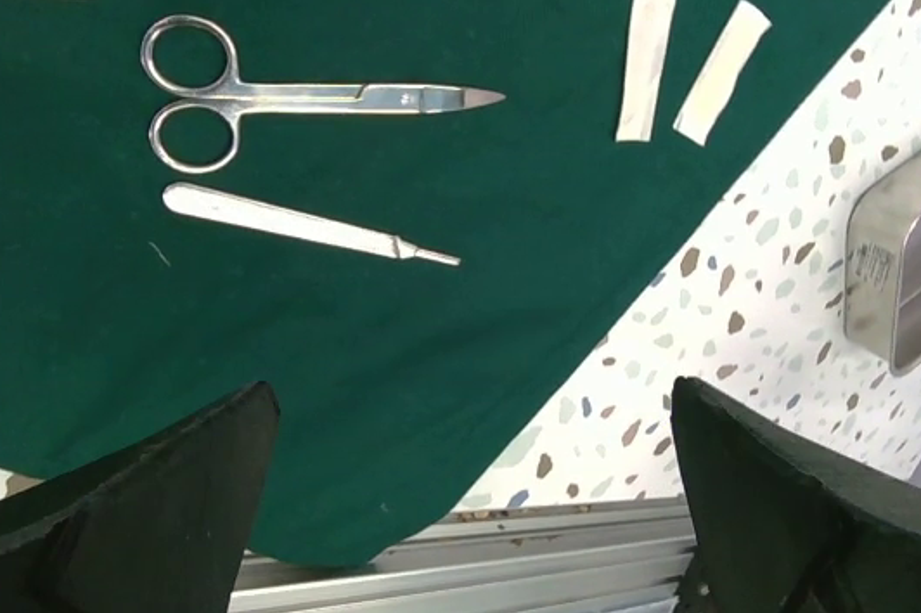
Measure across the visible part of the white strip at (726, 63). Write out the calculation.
Actual size ~ 7.1 cm
Edge pixels: (687, 136), (756, 9)
Size in pixels = sqrt((756 - 687)**2 + (136 - 9)**2) = 145 px
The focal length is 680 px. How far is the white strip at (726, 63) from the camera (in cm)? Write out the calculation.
Distance from the camera = focal length * actual size / size in pixels = 680 * 7.1 / 145 = 33.3 cm
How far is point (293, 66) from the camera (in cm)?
23.6
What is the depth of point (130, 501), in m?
0.089
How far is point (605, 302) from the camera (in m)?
0.368
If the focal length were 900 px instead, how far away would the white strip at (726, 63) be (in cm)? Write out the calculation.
Distance from the camera = focal length * actual size / size in pixels = 900 * 7.1 / 145 = 44.1 cm
